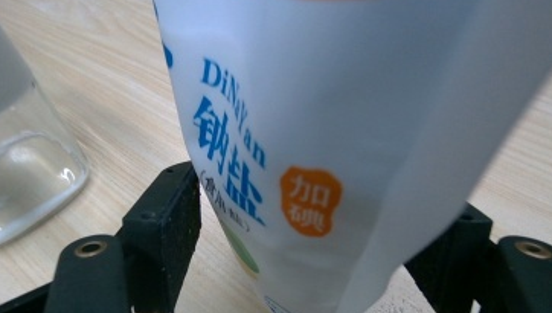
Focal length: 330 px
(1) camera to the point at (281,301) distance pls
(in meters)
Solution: about 0.093 m
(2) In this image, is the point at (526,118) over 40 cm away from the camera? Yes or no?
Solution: no
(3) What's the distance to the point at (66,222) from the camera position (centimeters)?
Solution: about 17.2 cm
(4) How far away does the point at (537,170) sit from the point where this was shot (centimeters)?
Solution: about 20.6 cm
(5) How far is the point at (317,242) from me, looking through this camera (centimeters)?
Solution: about 6.0 cm
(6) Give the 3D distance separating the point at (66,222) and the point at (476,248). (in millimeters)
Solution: about 185 mm
